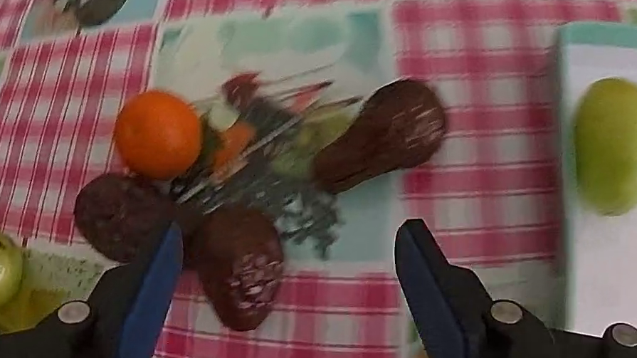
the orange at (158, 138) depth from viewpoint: 16.9 cm
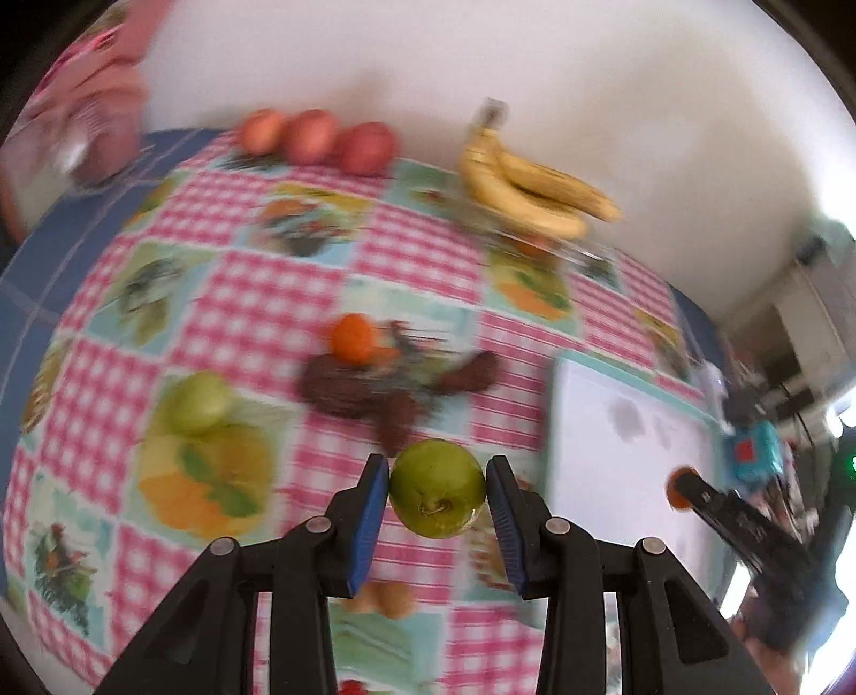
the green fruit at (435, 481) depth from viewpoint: 10.4 cm
